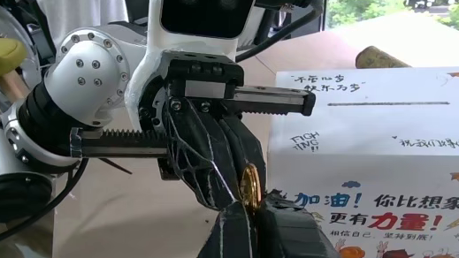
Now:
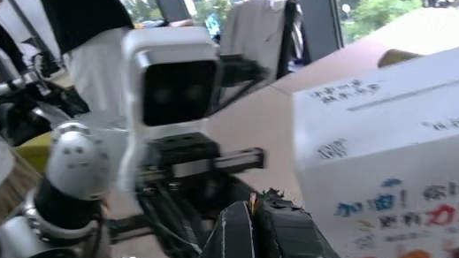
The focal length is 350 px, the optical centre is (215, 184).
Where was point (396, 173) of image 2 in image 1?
[358, 177]
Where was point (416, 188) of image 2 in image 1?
[371, 194]
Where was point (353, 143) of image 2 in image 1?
[326, 140]
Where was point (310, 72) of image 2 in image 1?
[290, 46]
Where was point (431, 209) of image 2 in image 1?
[377, 214]
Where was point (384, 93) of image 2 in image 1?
[363, 96]
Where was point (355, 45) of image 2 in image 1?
[338, 31]
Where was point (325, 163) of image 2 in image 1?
[296, 153]
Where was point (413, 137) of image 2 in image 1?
[382, 148]
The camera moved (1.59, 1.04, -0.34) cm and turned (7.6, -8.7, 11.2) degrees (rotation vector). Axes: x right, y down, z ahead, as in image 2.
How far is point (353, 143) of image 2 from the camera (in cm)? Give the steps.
Same point in image 1: (326, 140)
Lens distortion: small
Corrected for the turn = (326, 140) rotated by (-7.6, 8.7, -11.2) degrees = (379, 158)
Parallax in x = 379 - 353 = 26 px
Pixels from centre = 379 - 215 = 164 px
Depth = (focal length * move right - pixels from centre * move ahead) / parallax = (350 * 1.59 - 164 * (-0.34)) / 26 = (556.5 - (-55.76)) / 26 = 612.26 / 26 = 23.5 cm
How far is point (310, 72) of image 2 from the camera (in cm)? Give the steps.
Same point in image 1: (290, 46)
Lens distortion: small
Corrected for the turn = (290, 46) rotated by (-7.6, 8.7, -11.2) degrees = (319, 76)
Parallax in x = 319 - 310 = 9 px, too small to triangulate
Estimated depth: about 71.8 cm
